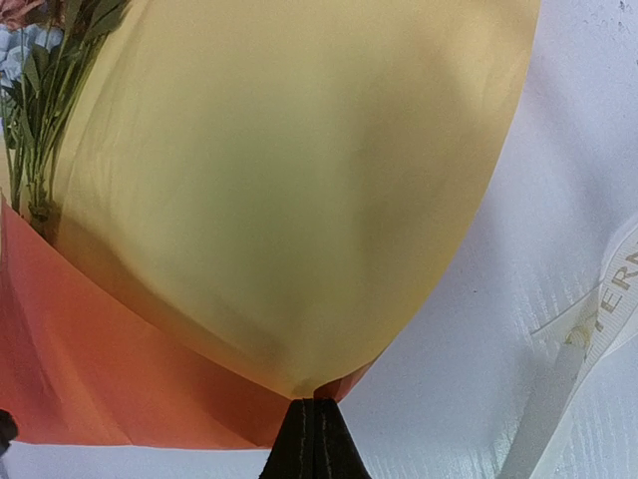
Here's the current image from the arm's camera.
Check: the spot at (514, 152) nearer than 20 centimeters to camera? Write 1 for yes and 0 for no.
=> 1
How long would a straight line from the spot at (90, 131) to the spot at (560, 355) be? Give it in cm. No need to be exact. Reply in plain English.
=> It's about 27 centimeters.
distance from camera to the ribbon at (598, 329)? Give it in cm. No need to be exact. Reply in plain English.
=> Around 9 centimeters.
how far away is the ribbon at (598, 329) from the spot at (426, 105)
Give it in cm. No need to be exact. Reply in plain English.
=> About 10 centimeters apart.
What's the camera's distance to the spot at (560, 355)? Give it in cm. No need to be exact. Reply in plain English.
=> That's 9 centimeters.
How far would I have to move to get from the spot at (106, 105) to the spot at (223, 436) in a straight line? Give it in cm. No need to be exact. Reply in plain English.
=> It comes to 20 centimeters.
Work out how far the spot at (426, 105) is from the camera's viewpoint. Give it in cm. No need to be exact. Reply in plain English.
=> The spot at (426, 105) sits about 11 centimeters away.
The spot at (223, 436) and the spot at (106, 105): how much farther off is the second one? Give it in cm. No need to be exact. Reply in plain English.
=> Estimated 4 centimeters.
